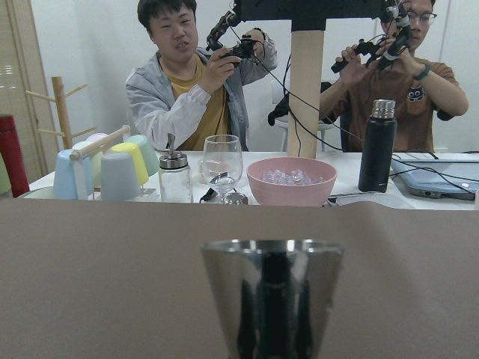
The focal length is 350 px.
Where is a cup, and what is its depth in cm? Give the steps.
Location: (120, 186)
Edges: (101, 176), (137, 176)
Span in the image = 137 - 101 = 36 px
Physical span ~ 6.5 cm
Distance from the camera = focal length * physical span / span in the image = 350 * 6.5 / 36 = 63.2 cm
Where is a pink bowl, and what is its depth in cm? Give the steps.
Location: (313, 194)
Edges: (248, 181), (334, 181)
Span in the image = 334 - 248 = 86 px
Physical span ~ 17.2 cm
Distance from the camera = focal length * physical span / span in the image = 350 * 17.2 / 86 = 70.0 cm
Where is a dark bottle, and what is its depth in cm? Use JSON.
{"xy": [382, 125], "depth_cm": 80.8}
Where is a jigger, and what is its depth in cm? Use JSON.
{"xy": [273, 286], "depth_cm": 14.1}
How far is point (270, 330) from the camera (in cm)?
14.4
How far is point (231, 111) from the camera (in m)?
1.371
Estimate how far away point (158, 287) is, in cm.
38.0
